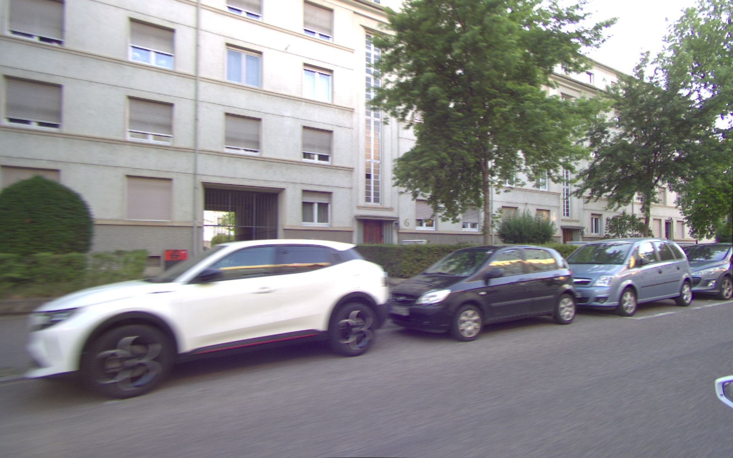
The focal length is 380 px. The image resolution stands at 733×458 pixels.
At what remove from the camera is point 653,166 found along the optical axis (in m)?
16.8

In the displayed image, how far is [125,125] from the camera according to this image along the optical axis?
48.2 ft

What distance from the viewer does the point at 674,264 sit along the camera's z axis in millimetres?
8969

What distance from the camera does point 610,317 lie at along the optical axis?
718 cm

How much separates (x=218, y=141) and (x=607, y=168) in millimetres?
19816

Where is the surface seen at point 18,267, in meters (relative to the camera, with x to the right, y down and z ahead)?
(-7.30, 0.72, 7.81)

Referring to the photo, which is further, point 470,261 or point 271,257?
point 470,261

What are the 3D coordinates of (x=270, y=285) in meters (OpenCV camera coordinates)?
(-1.17, 0.61, 4.46)

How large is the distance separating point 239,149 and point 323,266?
535 inches

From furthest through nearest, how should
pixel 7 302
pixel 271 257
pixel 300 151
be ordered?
pixel 300 151 > pixel 7 302 > pixel 271 257

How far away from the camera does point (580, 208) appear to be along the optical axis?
1171 inches

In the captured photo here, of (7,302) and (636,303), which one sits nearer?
(7,302)

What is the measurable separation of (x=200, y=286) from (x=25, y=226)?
739 cm

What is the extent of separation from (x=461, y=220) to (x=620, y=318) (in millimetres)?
19565

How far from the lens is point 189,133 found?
51.6ft

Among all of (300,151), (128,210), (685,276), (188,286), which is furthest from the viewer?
(300,151)

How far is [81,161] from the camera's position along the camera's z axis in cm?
1385

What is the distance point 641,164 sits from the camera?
56.3 ft

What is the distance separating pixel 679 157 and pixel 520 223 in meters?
7.07

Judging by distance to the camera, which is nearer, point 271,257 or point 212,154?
point 271,257

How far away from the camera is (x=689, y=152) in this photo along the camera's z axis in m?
15.5

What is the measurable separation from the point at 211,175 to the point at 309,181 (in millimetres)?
4411

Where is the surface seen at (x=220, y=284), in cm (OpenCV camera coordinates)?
(-165, 57, 419)
